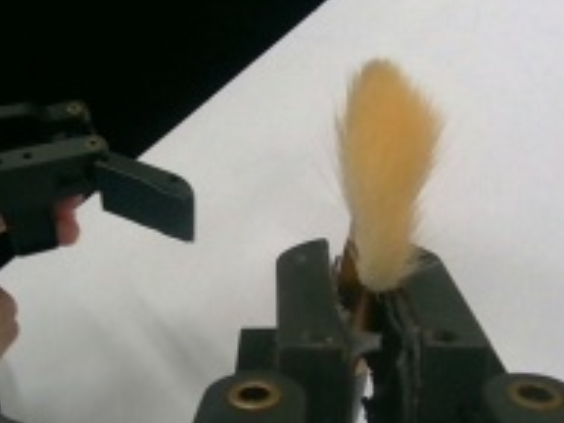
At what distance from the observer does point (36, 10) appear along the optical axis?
93.8 centimetres

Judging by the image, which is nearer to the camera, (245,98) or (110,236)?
(110,236)

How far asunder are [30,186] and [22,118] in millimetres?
33

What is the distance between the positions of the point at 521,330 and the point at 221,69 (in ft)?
3.000

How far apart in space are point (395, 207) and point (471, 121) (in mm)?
284

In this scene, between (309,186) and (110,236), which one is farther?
(110,236)

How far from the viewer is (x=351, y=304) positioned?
0.327 feet

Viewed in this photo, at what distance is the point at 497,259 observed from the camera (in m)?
0.276

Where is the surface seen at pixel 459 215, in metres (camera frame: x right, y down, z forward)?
(0.086, 0.002, 0.307)

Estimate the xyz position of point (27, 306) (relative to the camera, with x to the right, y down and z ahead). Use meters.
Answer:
(-0.181, 0.068, 0.453)

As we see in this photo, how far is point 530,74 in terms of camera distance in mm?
357

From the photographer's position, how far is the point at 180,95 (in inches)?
42.40

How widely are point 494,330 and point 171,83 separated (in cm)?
89.1

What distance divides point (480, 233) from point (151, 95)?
0.842 metres

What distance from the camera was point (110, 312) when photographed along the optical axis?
399mm

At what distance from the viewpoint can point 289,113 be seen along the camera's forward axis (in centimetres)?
46.2

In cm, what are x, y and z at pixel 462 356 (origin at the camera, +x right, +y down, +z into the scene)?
(2.2, 1.8, 7.7)

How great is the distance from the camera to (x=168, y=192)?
235 millimetres

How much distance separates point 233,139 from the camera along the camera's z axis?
475mm

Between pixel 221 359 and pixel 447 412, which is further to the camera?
pixel 221 359

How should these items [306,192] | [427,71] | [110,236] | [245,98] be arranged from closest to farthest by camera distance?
1. [306,192]
2. [427,71]
3. [110,236]
4. [245,98]

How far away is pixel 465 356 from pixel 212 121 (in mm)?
450

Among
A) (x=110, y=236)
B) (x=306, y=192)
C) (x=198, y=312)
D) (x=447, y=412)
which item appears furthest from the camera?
(x=110, y=236)
